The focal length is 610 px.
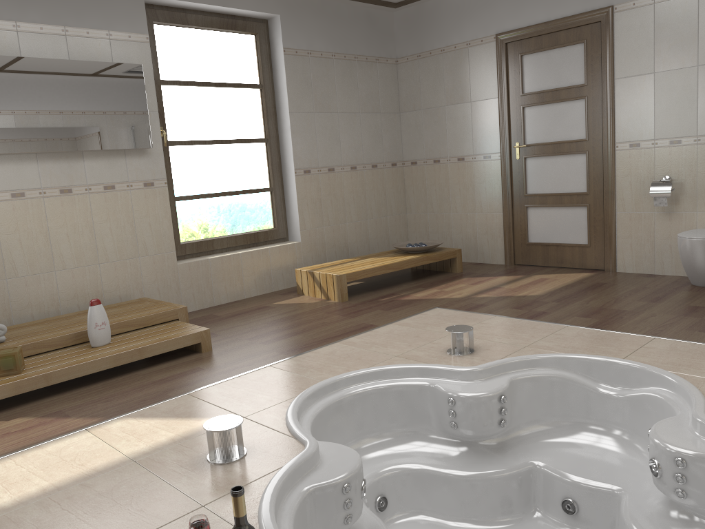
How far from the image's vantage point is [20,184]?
399 centimetres

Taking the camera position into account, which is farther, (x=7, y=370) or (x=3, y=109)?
(x=3, y=109)

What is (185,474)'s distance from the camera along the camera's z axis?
2198 millimetres

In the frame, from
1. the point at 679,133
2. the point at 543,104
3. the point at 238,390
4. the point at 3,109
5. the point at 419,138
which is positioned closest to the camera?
the point at 238,390

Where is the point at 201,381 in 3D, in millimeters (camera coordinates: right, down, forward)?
(-789, 613, 3189)

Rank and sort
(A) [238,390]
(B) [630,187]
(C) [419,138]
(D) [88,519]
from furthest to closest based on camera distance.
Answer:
(C) [419,138] > (B) [630,187] > (A) [238,390] > (D) [88,519]

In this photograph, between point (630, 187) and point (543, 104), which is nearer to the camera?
point (630, 187)

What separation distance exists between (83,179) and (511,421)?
3.25 m

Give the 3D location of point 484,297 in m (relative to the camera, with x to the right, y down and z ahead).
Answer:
(0.99, 0.25, 4.60)

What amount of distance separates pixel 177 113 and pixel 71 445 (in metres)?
3.14

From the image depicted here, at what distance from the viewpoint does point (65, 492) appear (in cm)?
214

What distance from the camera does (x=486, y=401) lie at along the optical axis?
9.37 feet

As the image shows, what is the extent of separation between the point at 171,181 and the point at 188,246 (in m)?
0.54

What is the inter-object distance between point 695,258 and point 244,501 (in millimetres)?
3903

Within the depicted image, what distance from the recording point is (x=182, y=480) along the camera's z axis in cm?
215

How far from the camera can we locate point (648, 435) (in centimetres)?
242

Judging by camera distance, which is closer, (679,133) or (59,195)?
(59,195)

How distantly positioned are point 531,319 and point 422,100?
3173 millimetres

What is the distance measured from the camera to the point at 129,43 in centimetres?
444

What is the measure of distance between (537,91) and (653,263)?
5.81 ft

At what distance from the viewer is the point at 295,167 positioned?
5.57 m

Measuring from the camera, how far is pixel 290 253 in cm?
559

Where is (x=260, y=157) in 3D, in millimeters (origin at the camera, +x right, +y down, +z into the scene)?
(-833, -970, 5530)
